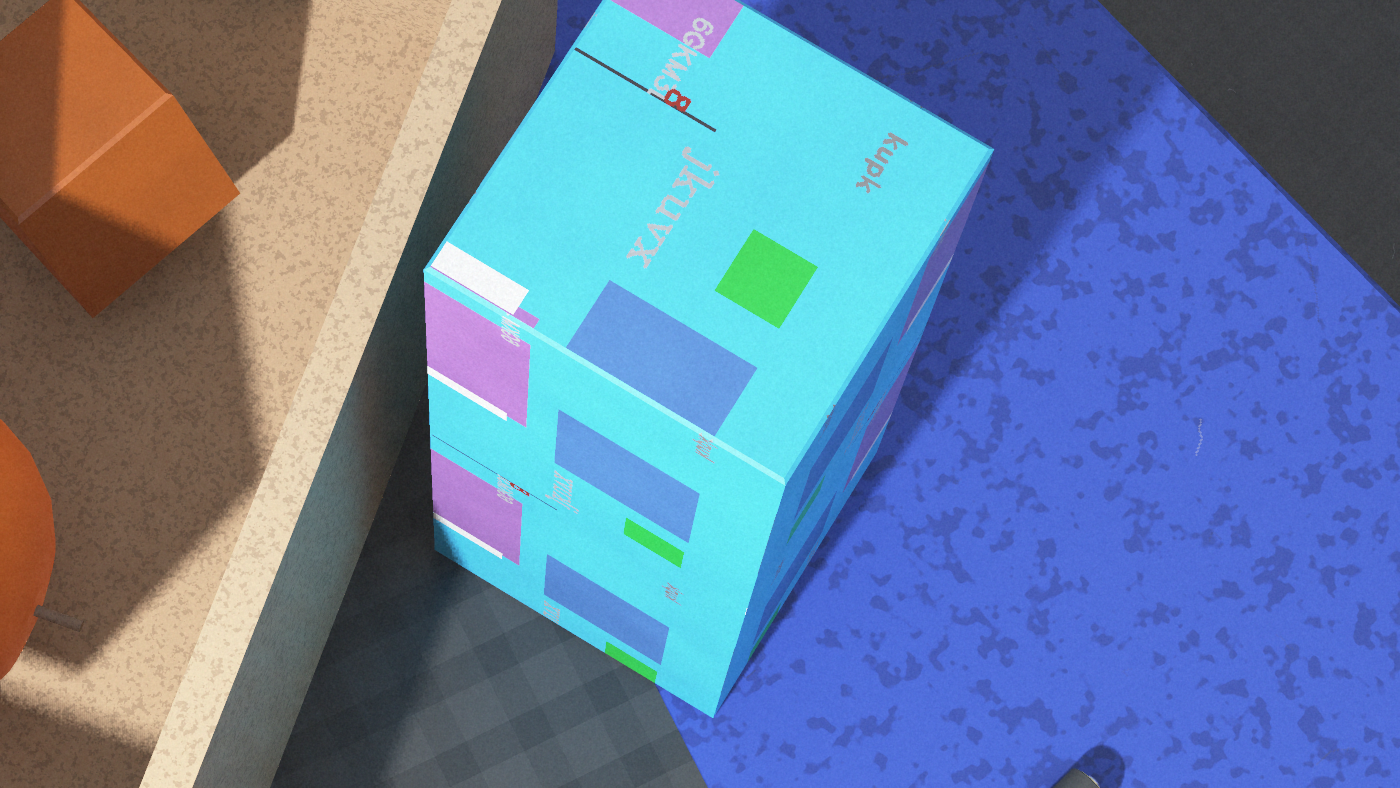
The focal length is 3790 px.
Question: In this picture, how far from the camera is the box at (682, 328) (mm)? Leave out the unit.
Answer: 647

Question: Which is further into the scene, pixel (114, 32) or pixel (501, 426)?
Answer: pixel (114, 32)

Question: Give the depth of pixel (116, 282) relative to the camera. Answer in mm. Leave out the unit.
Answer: 828

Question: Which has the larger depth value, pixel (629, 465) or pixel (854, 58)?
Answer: pixel (854, 58)

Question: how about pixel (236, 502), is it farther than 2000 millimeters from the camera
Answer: no

